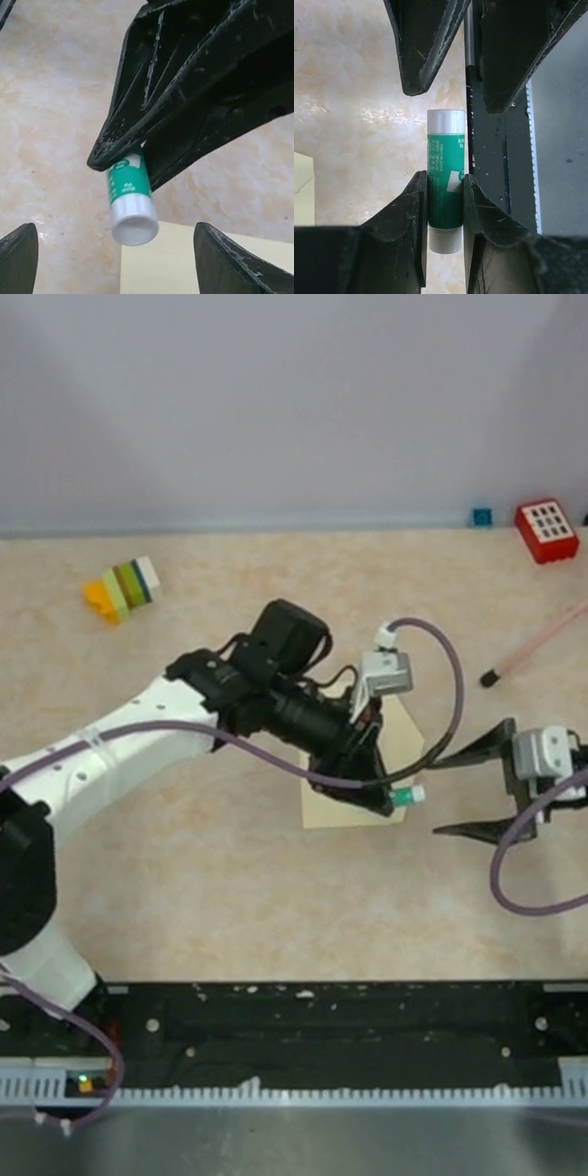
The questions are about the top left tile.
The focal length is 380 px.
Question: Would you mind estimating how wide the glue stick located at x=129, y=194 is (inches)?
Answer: 0.7 in

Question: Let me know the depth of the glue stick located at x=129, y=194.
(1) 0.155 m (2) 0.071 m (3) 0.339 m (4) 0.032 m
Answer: (1)

